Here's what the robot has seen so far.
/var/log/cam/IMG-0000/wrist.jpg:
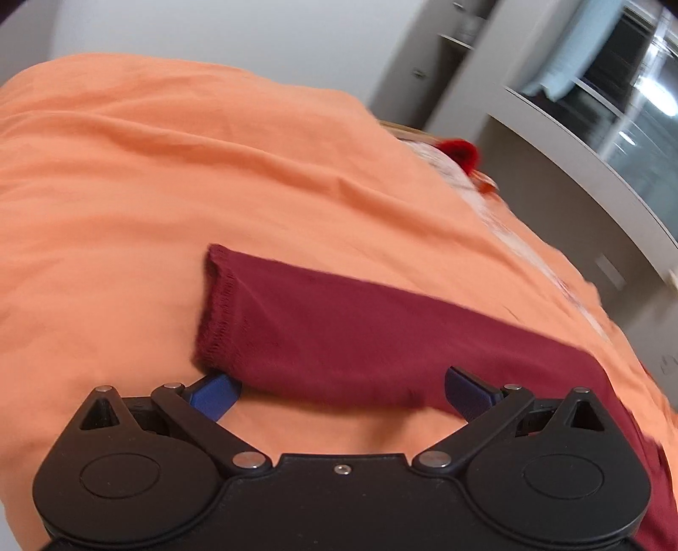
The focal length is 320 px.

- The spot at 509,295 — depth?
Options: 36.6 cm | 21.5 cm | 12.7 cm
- 36.6 cm
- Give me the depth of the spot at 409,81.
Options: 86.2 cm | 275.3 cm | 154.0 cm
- 154.0 cm
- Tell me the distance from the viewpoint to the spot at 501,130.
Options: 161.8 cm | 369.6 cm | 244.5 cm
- 161.8 cm
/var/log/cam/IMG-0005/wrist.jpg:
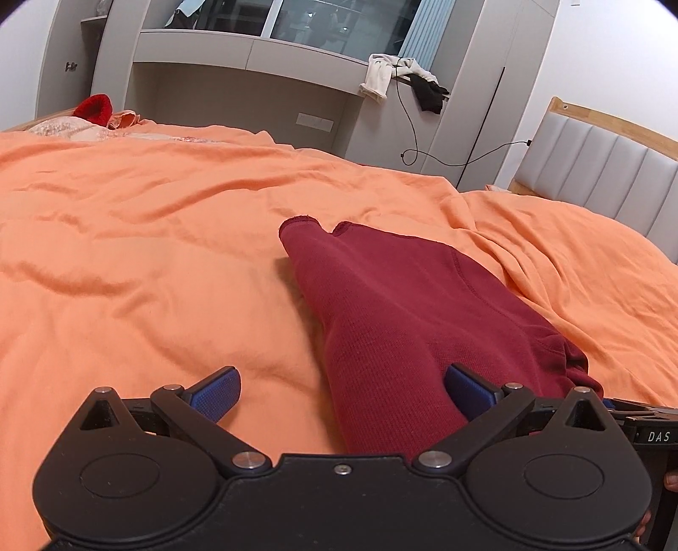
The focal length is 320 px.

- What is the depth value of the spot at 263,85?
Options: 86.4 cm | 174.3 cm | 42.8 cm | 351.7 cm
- 174.3 cm
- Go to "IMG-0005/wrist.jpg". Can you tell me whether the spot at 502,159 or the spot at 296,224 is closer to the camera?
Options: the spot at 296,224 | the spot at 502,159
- the spot at 296,224
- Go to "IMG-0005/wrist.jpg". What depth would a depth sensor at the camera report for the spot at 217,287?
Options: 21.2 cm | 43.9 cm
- 21.2 cm
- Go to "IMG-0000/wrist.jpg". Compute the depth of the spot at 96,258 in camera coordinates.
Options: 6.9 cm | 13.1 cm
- 13.1 cm
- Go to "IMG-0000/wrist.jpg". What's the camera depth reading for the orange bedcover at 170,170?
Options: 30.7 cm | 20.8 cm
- 20.8 cm
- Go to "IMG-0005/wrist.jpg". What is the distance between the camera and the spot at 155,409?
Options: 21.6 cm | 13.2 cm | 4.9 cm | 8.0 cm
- 8.0 cm
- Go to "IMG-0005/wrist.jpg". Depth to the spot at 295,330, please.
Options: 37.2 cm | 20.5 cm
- 20.5 cm
